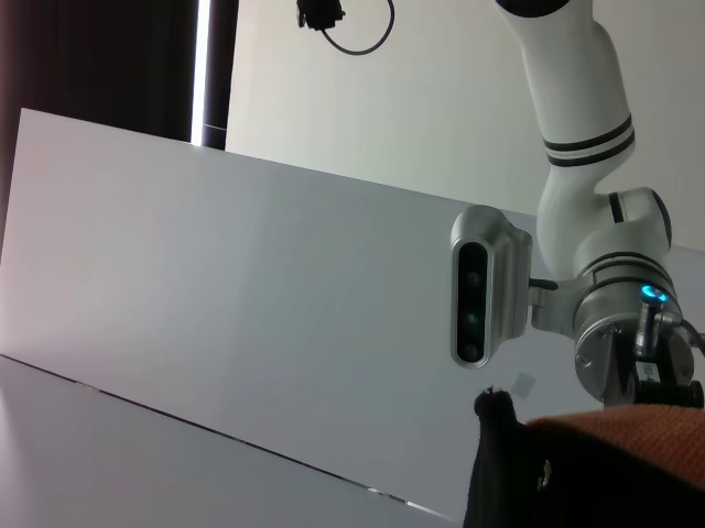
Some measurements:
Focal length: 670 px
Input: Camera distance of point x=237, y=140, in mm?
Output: 2160
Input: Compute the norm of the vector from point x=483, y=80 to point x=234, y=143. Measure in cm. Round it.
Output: 82
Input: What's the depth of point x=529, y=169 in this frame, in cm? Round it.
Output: 181
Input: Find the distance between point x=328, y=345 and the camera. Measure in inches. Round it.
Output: 32
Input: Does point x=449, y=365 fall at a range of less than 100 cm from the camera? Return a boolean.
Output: True
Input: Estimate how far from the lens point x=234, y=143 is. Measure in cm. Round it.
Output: 217
